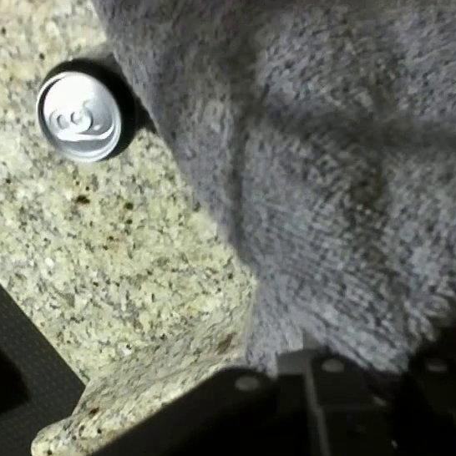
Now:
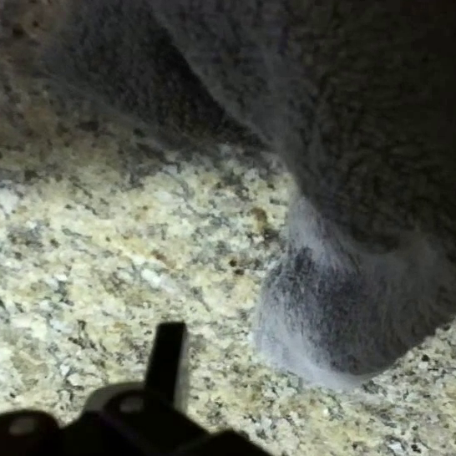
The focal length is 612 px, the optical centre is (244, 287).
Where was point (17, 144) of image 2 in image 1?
out of view
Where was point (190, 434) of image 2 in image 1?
on the gripper
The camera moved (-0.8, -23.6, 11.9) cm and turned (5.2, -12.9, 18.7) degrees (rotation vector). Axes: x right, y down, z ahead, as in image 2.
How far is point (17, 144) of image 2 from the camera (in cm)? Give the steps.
In image 1: out of view, so can't triangulate
Estimated depth ≈ 29.7 cm
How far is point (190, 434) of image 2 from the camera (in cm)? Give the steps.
In image 1: it moves with the camera, so can't triangulate
Estimated depth ≈ 10.4 cm
